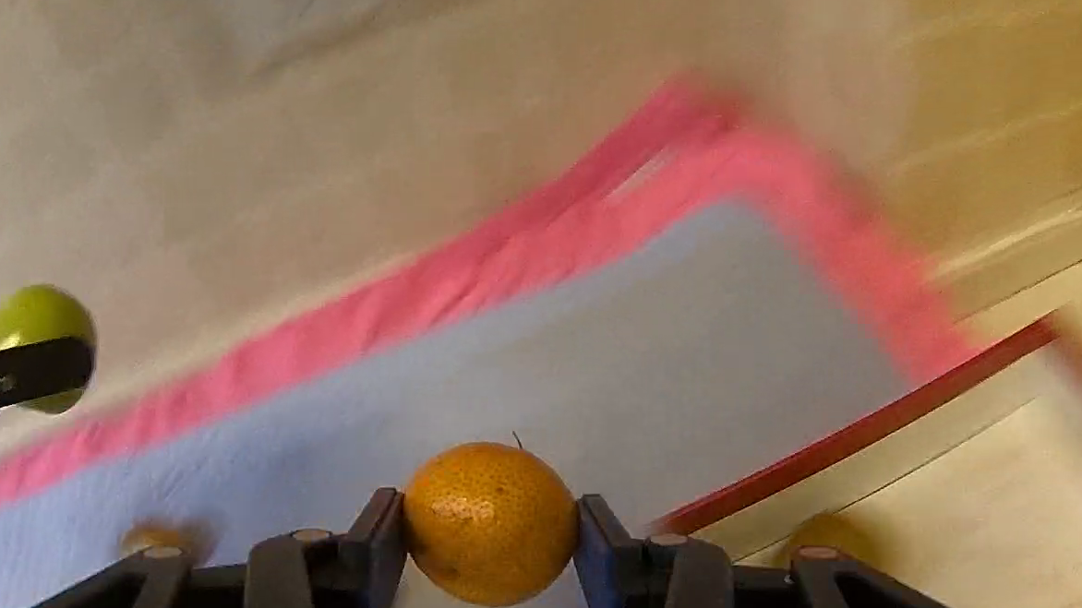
<question>In the real world, how wide is the orange @ x=490, y=516?</question>
<answer>1.3 inches</answer>
<question>Which is nearer to us in this shot, the pink cloth @ x=685, y=153 or the orange @ x=490, y=516?</question>
<answer>the orange</answer>
